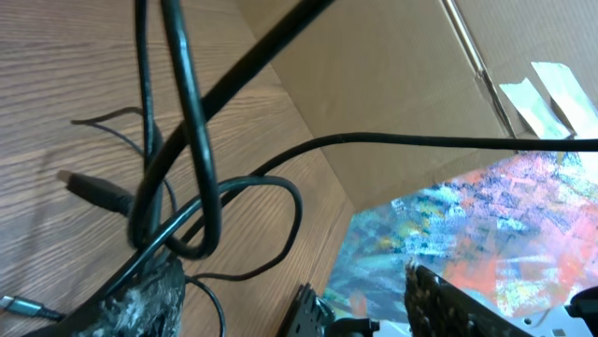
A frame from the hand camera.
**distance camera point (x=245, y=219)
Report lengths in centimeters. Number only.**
50.8

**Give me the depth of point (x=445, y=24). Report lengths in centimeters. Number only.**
67.6

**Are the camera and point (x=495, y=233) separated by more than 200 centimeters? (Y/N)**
N

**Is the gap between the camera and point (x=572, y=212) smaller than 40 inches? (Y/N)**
Y

